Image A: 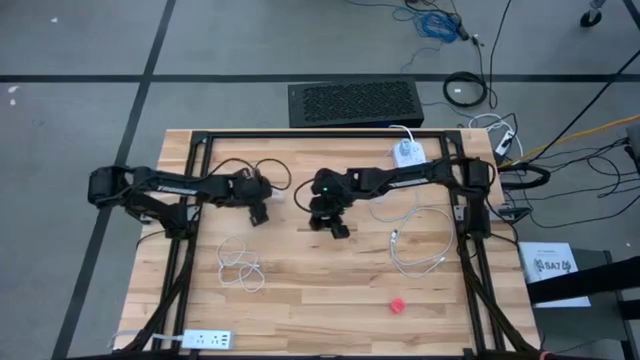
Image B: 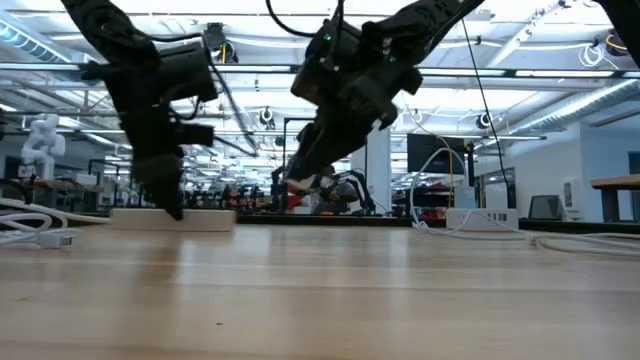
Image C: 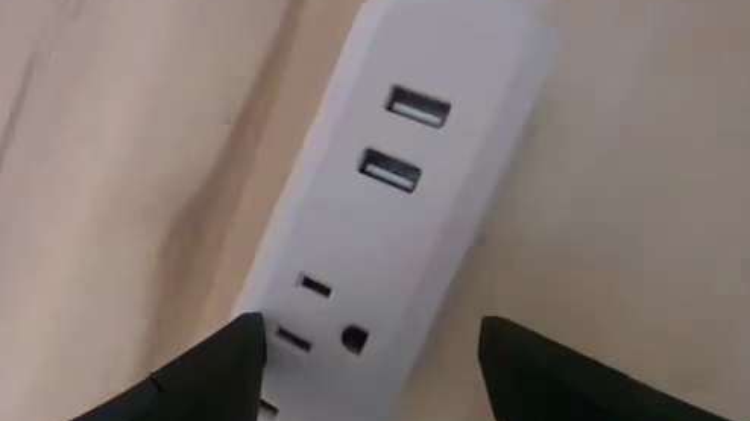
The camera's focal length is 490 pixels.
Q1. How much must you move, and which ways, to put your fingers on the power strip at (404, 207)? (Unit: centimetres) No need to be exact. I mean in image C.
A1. right by 0 cm; up by 3 cm; back by 0 cm

